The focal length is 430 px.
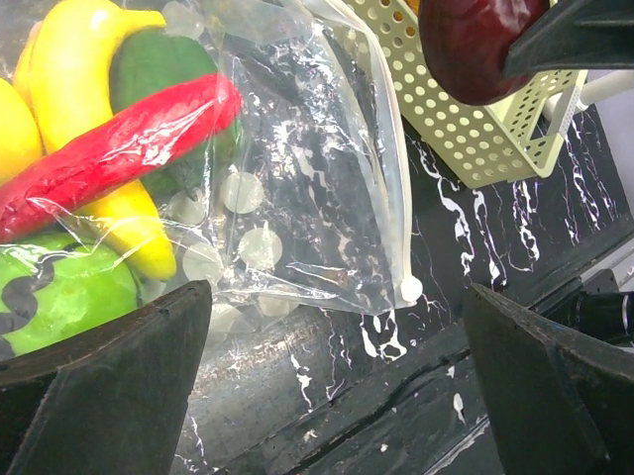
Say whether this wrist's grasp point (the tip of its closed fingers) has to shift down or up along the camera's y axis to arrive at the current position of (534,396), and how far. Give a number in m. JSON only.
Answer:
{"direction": "down", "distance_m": 0.017}

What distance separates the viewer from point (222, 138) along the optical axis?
8.88 inches

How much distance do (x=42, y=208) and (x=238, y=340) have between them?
0.151m

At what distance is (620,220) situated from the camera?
0.605m

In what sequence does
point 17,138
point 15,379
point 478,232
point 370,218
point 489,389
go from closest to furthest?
1. point 15,379
2. point 489,389
3. point 17,138
4. point 370,218
5. point 478,232

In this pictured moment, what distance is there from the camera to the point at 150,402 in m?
0.106

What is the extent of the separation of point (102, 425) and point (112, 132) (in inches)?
5.76

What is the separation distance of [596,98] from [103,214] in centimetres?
53.5

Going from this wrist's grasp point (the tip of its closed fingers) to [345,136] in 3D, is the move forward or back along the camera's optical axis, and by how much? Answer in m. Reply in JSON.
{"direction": "forward", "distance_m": 0.091}

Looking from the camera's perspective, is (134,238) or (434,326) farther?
(434,326)

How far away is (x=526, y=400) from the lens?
97 millimetres

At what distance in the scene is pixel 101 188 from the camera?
0.193m

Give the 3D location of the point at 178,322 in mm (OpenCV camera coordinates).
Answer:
(-39, 24, 124)

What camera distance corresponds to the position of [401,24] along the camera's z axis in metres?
0.327

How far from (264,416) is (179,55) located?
235 millimetres

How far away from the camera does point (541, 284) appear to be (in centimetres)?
47.6

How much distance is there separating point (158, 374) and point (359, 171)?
16.4 cm

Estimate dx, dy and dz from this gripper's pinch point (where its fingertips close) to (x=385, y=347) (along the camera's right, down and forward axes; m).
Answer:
(0.051, 0.073, 0.205)

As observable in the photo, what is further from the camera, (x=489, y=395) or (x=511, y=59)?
(x=511, y=59)

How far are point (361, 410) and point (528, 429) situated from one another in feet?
0.842

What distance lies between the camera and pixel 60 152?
191 millimetres

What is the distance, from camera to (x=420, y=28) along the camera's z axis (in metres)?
0.237

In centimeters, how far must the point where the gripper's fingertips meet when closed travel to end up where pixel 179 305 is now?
5.2

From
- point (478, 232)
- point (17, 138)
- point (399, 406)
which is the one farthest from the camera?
point (478, 232)

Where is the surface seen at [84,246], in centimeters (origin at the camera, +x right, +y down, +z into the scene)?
(-10.2, 0.4, 19.4)

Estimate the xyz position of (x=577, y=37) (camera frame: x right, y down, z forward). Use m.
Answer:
(0.131, -0.101, 0.206)
